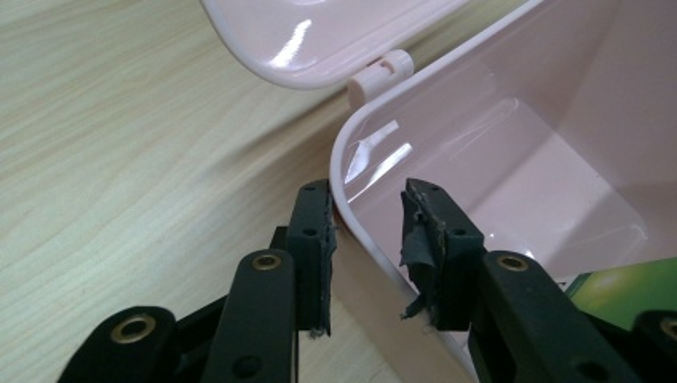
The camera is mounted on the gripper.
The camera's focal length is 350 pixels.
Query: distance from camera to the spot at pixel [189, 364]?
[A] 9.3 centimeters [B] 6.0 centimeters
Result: [B]
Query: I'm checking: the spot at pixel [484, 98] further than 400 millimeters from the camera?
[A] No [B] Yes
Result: [A]
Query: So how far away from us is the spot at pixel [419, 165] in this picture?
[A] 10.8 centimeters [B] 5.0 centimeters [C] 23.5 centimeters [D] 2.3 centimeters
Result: [C]
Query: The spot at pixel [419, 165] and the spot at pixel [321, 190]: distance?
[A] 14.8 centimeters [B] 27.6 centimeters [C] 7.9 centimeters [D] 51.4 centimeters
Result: [A]
